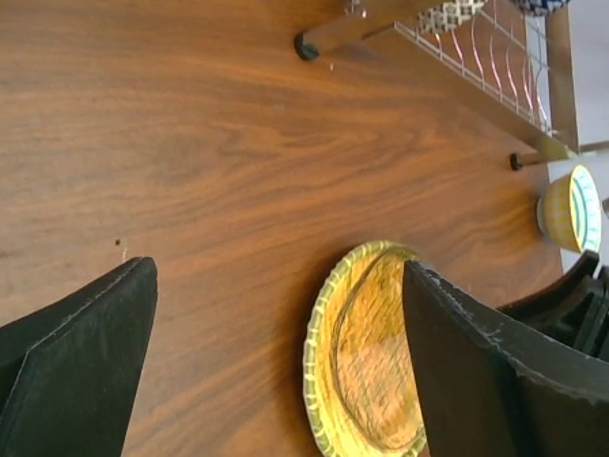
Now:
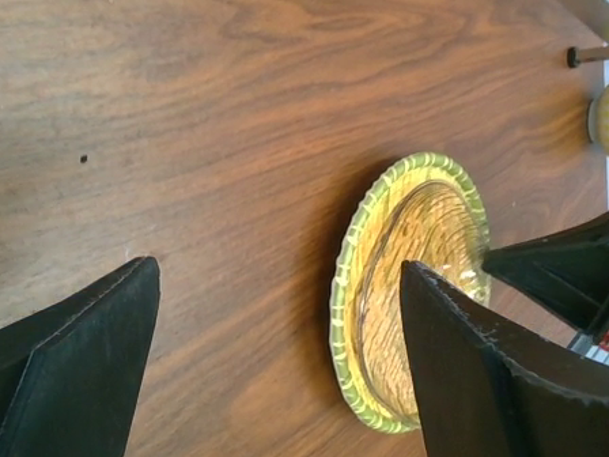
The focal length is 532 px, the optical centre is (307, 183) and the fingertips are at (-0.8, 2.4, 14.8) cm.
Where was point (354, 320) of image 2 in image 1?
[324, 377]
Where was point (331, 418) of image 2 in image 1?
out of view
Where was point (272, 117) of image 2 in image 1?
[255, 213]
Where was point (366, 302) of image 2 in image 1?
[334, 363]
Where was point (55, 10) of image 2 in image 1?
[104, 139]
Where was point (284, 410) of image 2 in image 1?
[267, 456]
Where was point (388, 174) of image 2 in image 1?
[348, 257]
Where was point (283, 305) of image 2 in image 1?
[265, 364]
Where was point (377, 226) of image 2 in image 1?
[341, 299]
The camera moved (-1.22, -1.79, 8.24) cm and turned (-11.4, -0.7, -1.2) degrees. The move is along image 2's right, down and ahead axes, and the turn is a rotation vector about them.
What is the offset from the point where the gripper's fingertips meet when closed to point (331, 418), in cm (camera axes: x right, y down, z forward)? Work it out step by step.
Match in image 1: out of view, so can't triangulate
Depth ≈ 31.7 cm
Right of the camera = (x - centre x) × depth / focal length = (331 - 307) × 31.7 / 532 = 1.4 cm
Down from the camera = (y - centre y) × depth / focal length = (418 - 183) × 31.7 / 532 = 14.0 cm
Offset = (right, down, depth) - fingertips = (1.4, 14.0, 31.7) - (-0.8, 2.4, 14.8) = (2.2, 11.6, 16.9) cm
If I closed now, would that point be between the fingertips? no
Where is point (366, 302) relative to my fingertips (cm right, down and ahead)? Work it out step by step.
Match in image 1: (334, 363)
Lens distortion: small
Without the rotation = (334, 363) rotated by (11.4, 0.7, 1.2) degrees = (337, 252)
Disparity in y = 252 - 302 = -50 px
Pixels from centre = 252 - 183 = 69 px
Depth = (focal length × move down - pixels from centre × move ahead) / disparity = (532 × (-1.79) - 69 × 8.24) / (-50) = (-952.28 - 568.56) / (-50) = -1520.84 / (-50) = 30.4 cm
Right of the camera = (x - centre x) × depth / focal length = (366 - 307) × 30.4 / 532 = 3.4 cm
Down from the camera = (y - centre y) × depth / focal length = (302 - 183) × 30.4 / 532 = 6.8 cm
Offset = (right, down, depth) - fingertips = (3.4, 6.8, 30.4) - (-0.8, 2.4, 14.8) = (4.2, 4.4, 15.6) cm
If I closed now, would that point be between the fingertips? no
